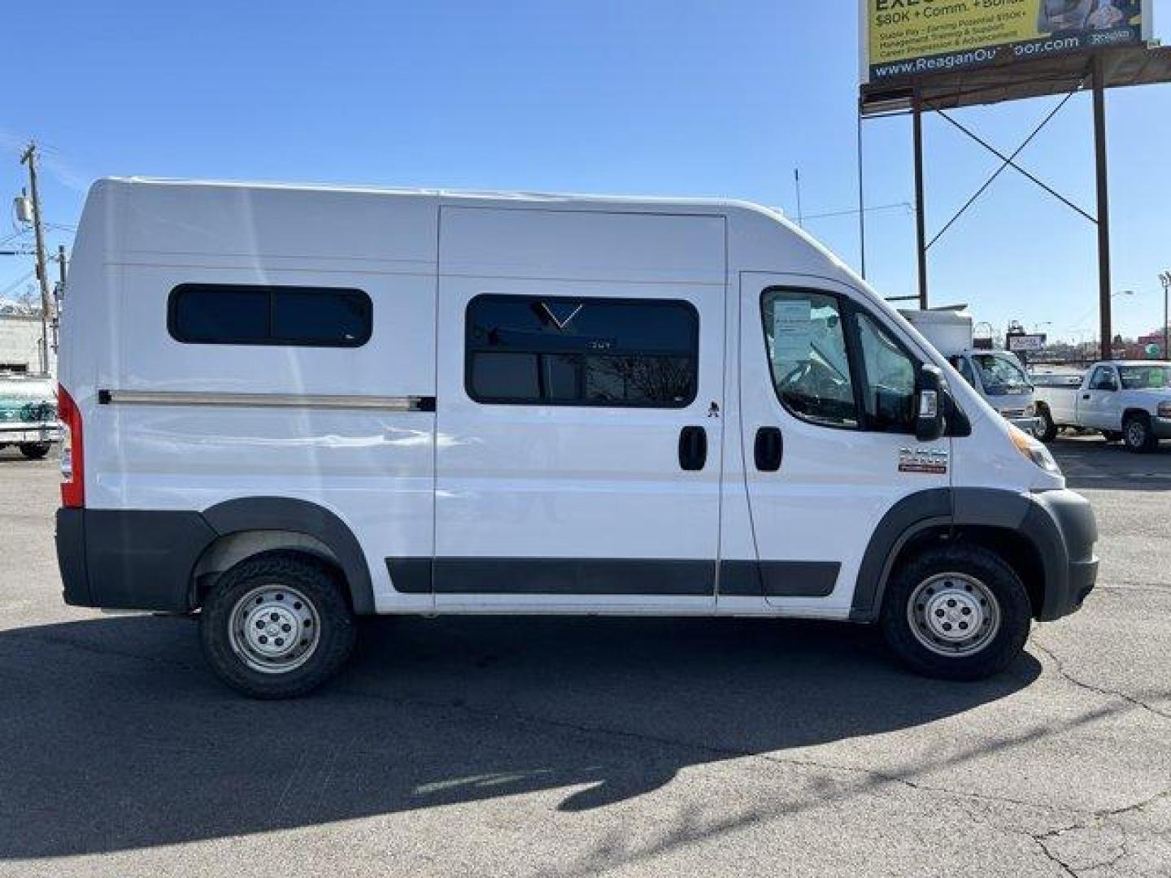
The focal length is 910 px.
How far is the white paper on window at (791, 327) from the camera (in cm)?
478.5
